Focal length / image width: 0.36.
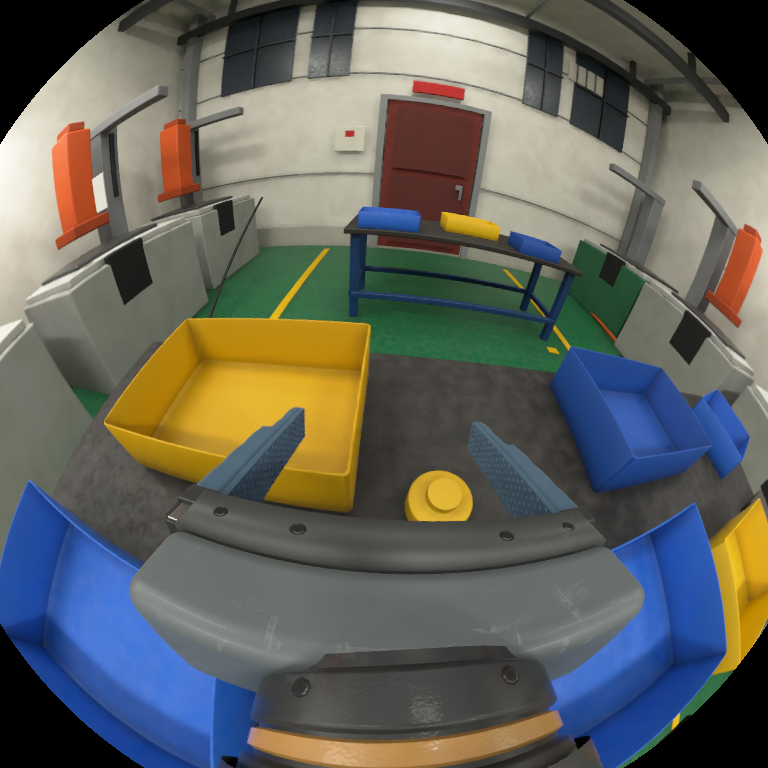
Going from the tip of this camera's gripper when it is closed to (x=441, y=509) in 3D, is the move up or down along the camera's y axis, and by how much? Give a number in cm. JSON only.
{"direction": "down", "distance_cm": 13.7}

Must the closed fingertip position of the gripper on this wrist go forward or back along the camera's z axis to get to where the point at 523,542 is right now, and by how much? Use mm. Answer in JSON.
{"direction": "back", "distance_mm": 144}

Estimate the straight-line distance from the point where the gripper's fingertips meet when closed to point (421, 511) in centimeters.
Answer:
21.4

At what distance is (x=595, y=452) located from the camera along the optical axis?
42.4cm

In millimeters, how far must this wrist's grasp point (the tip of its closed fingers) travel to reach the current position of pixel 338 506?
219

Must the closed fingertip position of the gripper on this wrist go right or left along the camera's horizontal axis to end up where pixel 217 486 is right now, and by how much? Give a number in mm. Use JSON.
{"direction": "left", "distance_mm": 69}

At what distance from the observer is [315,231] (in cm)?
377.0

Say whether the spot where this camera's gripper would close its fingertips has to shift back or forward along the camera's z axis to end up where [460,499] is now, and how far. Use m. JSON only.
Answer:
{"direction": "forward", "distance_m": 0.147}

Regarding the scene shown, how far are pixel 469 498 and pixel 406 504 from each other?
96mm

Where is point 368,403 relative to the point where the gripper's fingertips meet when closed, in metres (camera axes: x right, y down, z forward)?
(-0.034, 0.004, 0.341)

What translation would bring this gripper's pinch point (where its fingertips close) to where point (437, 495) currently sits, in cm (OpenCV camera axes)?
(7.2, 12.1, 15.1)

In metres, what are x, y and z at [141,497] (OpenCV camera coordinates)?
(-0.442, 0.207, 0.327)

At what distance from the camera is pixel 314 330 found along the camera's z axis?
53.1 cm

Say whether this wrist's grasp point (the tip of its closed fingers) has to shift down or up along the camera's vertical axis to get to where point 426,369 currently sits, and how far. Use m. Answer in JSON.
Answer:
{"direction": "up", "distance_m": 0.069}

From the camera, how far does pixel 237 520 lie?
0.06 meters

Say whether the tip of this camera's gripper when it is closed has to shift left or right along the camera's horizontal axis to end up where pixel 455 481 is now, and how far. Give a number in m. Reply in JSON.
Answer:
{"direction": "right", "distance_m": 0.107}

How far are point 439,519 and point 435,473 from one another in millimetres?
77

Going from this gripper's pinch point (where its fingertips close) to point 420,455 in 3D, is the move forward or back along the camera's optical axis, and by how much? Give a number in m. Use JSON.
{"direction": "forward", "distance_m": 0.261}

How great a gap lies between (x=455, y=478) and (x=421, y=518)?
0.285 ft

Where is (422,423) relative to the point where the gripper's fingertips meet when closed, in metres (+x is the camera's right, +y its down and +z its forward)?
(0.071, 0.041, 0.314)
